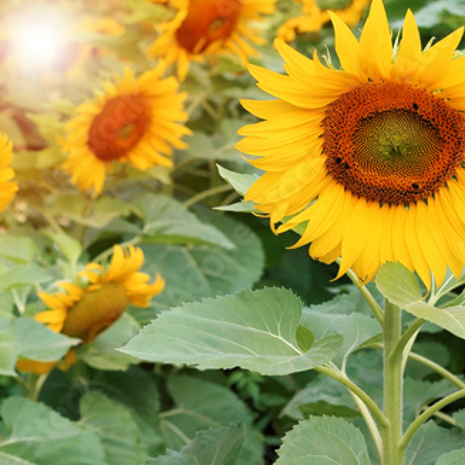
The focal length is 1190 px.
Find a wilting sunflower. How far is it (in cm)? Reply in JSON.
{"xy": [95, 300], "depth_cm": 133.9}
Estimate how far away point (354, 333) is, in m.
1.024
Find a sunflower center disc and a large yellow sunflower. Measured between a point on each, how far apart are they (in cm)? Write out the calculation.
Sunflower center disc: at (393, 142), depth ≈ 93.3 cm
Large yellow sunflower: at (125, 127), depth ≈ 149.1 cm
Offset in the image plane ≈ 28.2 cm
Depth offset = 149.1 - 93.3 = 55.8 cm
Total distance = √(offset in the image plane² + depth offset²) = √(28.2² + 55.8²) = 62.5 cm
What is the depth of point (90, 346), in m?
1.386
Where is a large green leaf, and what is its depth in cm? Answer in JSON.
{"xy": [235, 334], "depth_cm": 92.5}
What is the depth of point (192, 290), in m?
1.578
